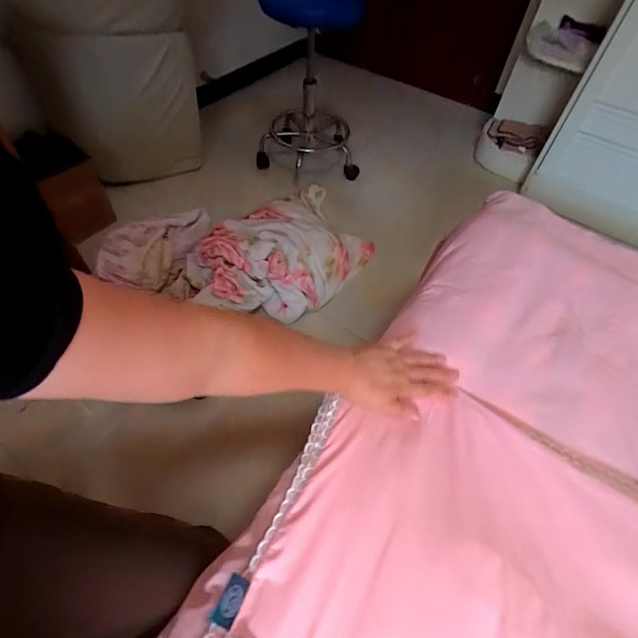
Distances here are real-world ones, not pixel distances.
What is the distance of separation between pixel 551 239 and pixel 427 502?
0.551 m

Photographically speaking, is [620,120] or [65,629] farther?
[620,120]

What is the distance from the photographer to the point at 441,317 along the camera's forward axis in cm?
59.8

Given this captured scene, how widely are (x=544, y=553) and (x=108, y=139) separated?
1.765 metres

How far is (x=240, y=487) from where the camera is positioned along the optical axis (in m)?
0.984

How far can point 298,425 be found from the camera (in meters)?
0.990

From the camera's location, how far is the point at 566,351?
591 millimetres

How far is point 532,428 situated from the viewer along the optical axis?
1.682 ft

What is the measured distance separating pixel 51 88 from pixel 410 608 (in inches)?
70.49

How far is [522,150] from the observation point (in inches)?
59.88

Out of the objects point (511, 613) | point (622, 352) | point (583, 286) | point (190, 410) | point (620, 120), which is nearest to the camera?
point (511, 613)

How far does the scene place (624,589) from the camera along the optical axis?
15.78 inches

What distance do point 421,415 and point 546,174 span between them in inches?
54.76

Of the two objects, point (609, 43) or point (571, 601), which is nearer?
point (571, 601)

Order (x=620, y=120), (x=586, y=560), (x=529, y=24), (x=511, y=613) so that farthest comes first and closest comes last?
(x=529, y=24) → (x=620, y=120) → (x=586, y=560) → (x=511, y=613)

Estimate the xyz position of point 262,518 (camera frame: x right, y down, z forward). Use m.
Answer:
(-0.066, 0.230, 0.450)

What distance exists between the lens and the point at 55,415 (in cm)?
96.6

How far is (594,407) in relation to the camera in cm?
53.1

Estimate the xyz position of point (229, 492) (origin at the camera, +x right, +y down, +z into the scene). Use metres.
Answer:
(-0.227, 0.438, 0.980)

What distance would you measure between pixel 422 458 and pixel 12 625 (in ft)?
1.464

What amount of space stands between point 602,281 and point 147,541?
30.85 inches

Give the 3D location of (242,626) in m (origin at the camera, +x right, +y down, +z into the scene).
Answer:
(-0.071, 0.284, 0.359)

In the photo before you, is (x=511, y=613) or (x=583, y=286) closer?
(x=511, y=613)
